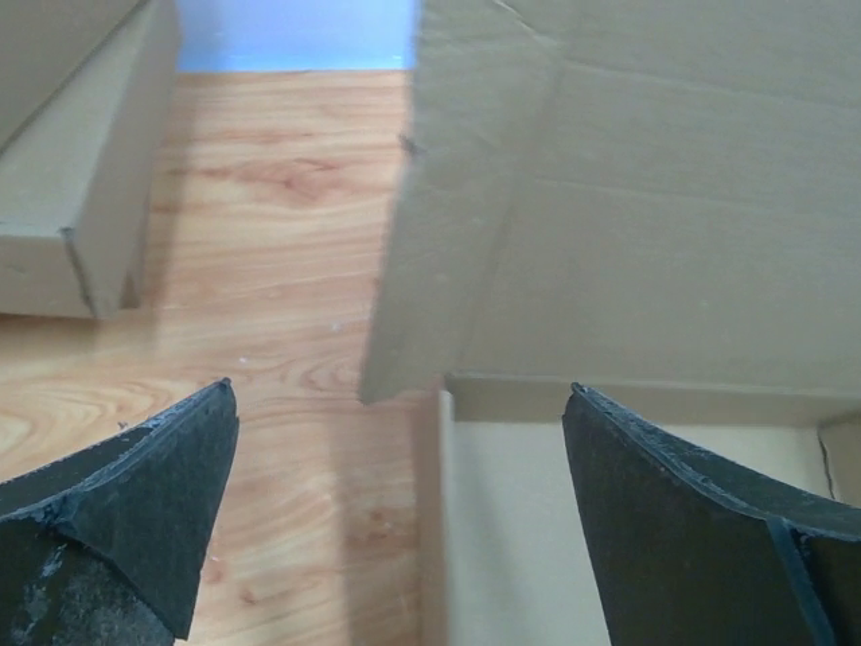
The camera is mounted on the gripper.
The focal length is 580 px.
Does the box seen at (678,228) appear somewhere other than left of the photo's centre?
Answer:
yes
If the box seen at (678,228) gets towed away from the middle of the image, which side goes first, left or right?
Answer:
right
